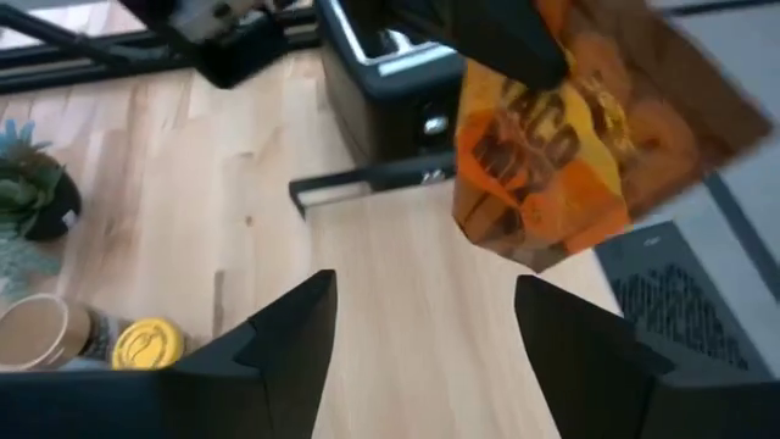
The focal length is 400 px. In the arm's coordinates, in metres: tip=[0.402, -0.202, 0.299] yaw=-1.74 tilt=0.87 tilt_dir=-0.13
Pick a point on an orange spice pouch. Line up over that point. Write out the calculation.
Orange spice pouch: at (580, 153)
Where the gripper would land: (419, 375)
Gap right in the picture ≈ 0.036 m
Gap up in the picture ≈ 0.024 m
Picture right, in the arm's axes = (cos(yaw), sin(yaw)) = (cos(-1.74), sin(-1.74)) = (-0.168, -0.986)
Picture up, in the arm's axes = (-sin(yaw), cos(yaw)) = (0.986, -0.168)
Move = gap right × picture right + gap up × picture up = 0.036 × (-0.168, -0.986) + 0.024 × (0.986, -0.168) = (0.018, -0.040) m
Target = tip + move = (0.402, -0.202) + (0.018, -0.040) = (0.420, -0.242) m
Length of the move = √(0.018² + (-0.040)²) = 0.044 m
Lined up before moving (within 0.02 m)? 0.044 ≥ 0.02, so no
